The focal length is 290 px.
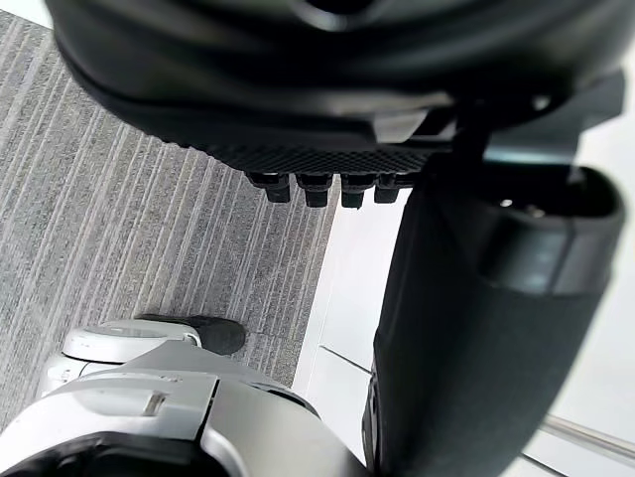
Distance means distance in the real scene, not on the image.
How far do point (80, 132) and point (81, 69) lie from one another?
0.645 m

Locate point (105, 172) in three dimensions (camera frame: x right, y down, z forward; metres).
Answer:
(-0.404, -0.145, 0.520)

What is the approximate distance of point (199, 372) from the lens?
97 mm

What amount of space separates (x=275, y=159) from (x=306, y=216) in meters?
0.597

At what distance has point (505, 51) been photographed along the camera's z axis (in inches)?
1.52

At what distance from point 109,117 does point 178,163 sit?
0.134m

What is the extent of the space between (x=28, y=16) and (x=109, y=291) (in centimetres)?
51.4

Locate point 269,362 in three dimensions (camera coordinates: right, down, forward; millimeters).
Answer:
(-132, 224, 612)

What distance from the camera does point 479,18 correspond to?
0.036 meters

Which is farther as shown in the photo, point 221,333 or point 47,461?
point 221,333

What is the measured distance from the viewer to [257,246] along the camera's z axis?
0.615m

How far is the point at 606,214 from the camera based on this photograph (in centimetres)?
4.2

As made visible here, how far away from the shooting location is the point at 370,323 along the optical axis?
0.406 m

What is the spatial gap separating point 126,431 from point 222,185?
1.912ft

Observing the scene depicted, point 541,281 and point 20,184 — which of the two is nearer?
point 541,281

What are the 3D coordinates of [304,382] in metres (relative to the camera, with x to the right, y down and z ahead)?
(-0.055, 0.245, 0.564)

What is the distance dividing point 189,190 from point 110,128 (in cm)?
16.5

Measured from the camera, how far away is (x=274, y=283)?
0.624 m

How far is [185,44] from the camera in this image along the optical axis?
3.9 centimetres

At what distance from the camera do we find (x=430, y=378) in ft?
0.164

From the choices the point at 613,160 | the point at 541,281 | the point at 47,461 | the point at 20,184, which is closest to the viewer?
the point at 541,281

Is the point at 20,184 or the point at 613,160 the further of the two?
the point at 20,184

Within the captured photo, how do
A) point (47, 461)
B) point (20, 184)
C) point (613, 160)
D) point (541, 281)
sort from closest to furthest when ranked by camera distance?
point (541, 281)
point (47, 461)
point (613, 160)
point (20, 184)
